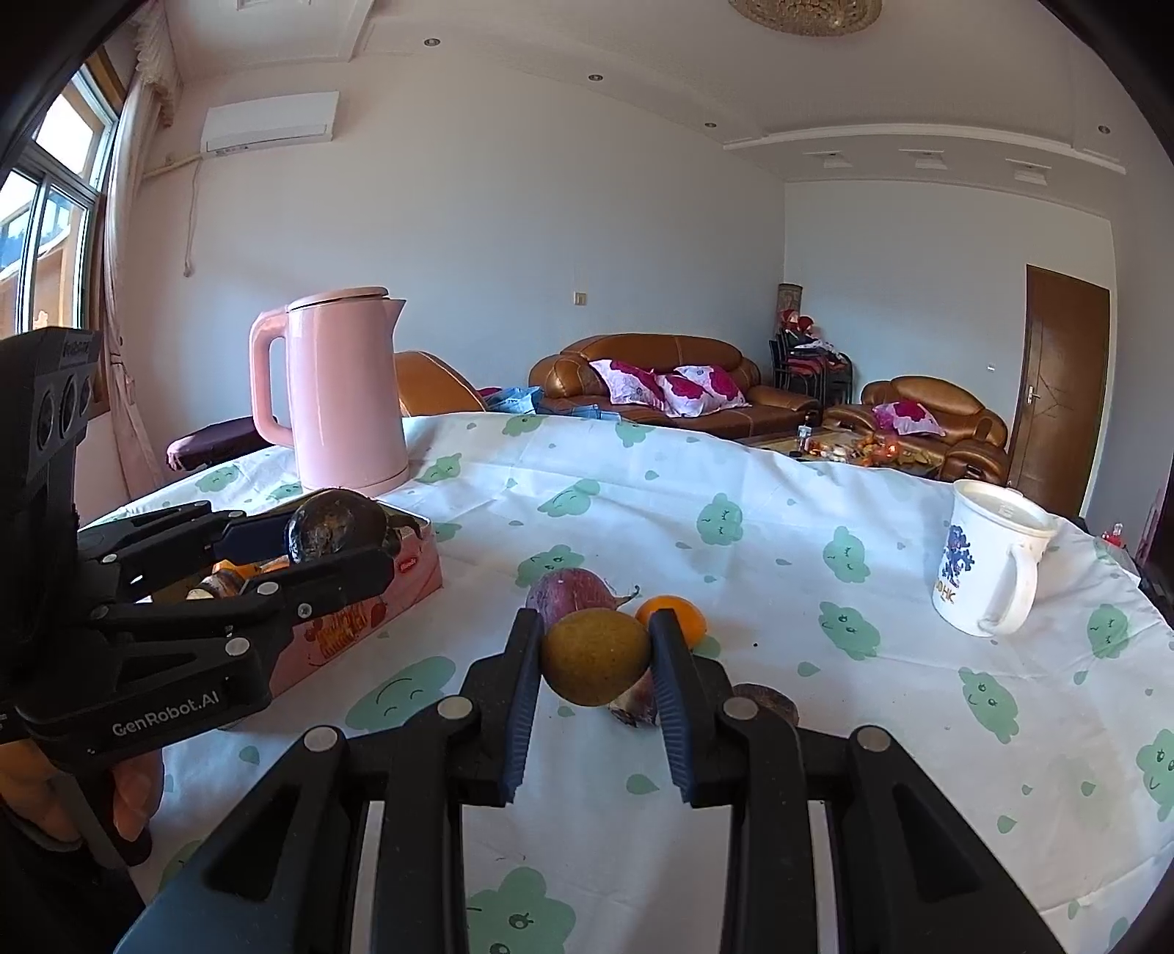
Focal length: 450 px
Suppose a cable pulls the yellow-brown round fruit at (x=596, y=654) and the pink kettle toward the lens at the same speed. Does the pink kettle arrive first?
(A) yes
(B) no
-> (B) no
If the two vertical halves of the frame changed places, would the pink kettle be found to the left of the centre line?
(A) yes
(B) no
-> (B) no
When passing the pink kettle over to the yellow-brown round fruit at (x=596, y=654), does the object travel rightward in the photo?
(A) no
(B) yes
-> (B) yes
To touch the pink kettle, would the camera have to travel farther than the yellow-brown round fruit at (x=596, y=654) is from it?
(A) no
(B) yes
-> (B) yes
